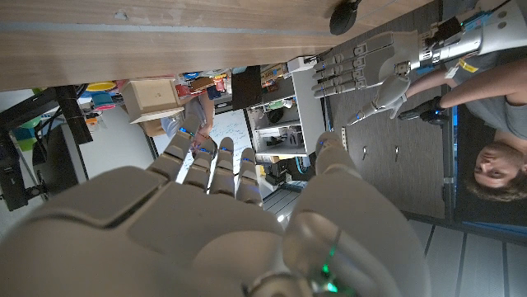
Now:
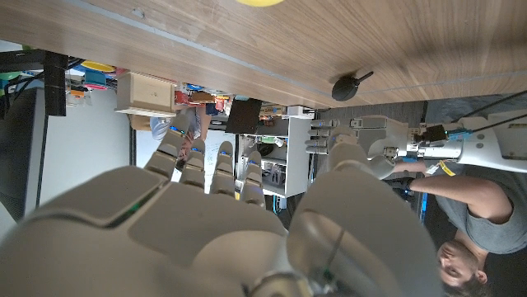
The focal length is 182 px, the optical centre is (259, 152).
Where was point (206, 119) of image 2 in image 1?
[210, 105]
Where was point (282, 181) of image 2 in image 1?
[300, 141]
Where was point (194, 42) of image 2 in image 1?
[179, 26]
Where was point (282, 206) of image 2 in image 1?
[306, 165]
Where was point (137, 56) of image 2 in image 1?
[132, 61]
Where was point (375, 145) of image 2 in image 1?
[384, 67]
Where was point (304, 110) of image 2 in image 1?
[305, 60]
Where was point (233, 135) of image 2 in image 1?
[241, 112]
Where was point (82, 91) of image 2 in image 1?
[95, 117]
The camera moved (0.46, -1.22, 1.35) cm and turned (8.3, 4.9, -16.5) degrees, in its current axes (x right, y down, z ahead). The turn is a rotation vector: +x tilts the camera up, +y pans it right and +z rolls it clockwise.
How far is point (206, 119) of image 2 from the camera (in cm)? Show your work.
In image 1: (210, 105)
Lens distortion: small
With the camera's turn undone = (210, 105) rotated by (-8.3, -4.9, 16.5) degrees = (207, 117)
Disparity in y = 117 - 119 = -2 px, too small to triangulate
Depth ≈ 131.2 cm
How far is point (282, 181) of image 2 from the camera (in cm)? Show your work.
In image 1: (300, 141)
Lens distortion: small
With the camera's turn undone = (300, 141) rotated by (-8.3, -4.9, 16.5) degrees = (282, 177)
Disparity in y = 177 - 181 = -4 px, too small to triangulate
Depth ≈ 239.0 cm
